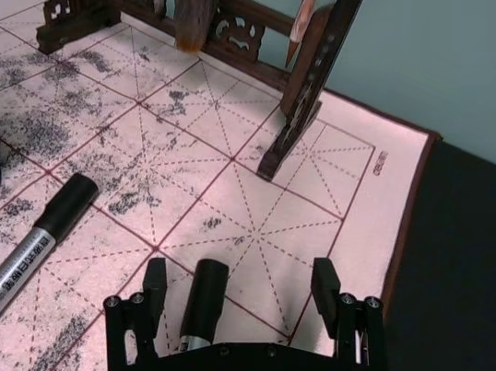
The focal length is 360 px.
Q: Give a pixel on a marker cap, and its distance along the optical axis in centimetres.
A: (204,291), 20.6 cm
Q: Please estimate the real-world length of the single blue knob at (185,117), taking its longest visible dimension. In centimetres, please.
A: Not found.
